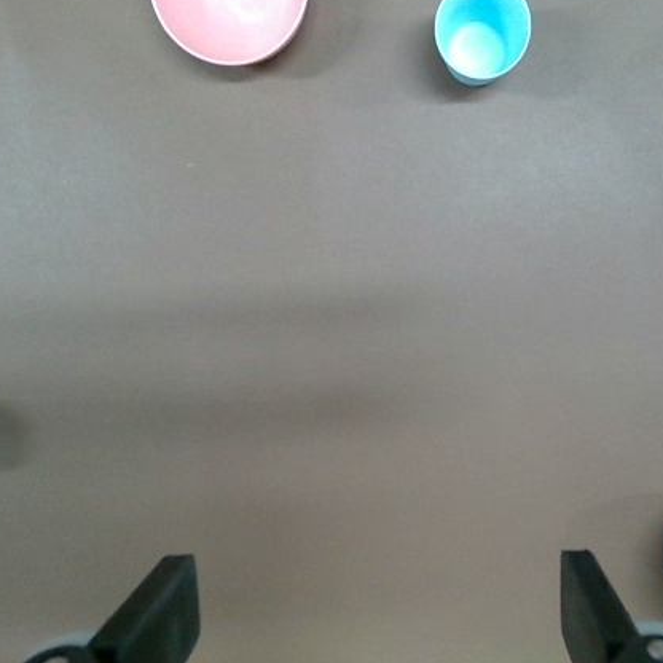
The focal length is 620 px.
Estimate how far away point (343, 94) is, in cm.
57.8
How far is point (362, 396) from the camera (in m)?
0.63
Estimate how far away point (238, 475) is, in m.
0.65
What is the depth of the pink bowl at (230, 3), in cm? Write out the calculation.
Real size ≈ 13.1 cm
Opposite edges: (153, 8), (305, 8)
Apparent size = 305 − 153 = 152 px
Depth = focal length × real size ÷ apparent size = 620 × 13.1 ÷ 152 = 53.4 cm
